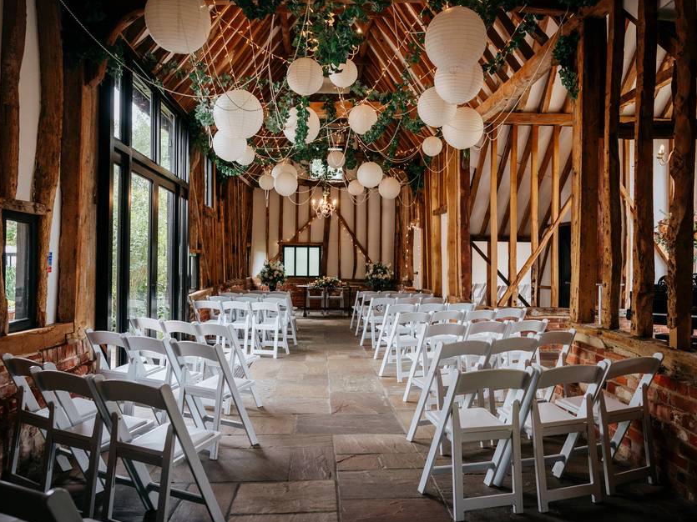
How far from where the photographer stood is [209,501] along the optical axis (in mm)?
2338

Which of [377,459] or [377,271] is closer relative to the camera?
[377,459]

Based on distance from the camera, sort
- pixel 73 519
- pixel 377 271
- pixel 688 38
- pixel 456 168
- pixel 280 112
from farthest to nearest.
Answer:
pixel 377 271
pixel 456 168
pixel 280 112
pixel 688 38
pixel 73 519

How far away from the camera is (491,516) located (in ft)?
8.41

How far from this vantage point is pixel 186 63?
655 centimetres

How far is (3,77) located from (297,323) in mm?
8536

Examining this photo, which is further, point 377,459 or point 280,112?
point 280,112

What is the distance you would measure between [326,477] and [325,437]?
0.70m

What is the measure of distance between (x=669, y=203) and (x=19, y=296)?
9.86 meters

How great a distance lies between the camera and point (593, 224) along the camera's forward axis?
4.32 metres

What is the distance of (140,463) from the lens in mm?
2485

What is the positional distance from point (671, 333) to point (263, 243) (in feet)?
42.6

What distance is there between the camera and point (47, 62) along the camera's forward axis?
142 inches

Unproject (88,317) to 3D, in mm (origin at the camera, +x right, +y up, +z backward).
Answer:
(-2474, -535, -4344)

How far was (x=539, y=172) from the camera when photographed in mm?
9317

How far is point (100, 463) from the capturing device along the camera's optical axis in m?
2.75

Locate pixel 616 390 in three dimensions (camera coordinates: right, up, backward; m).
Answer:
(1.99, -0.97, -3.51)

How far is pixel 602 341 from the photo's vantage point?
3844mm

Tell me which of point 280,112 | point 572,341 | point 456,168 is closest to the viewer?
point 572,341

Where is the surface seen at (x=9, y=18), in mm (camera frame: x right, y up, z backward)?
(-2377, 1700, -3185)

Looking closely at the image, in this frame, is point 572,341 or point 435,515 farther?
point 572,341

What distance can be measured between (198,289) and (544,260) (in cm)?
778

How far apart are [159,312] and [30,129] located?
3961 millimetres
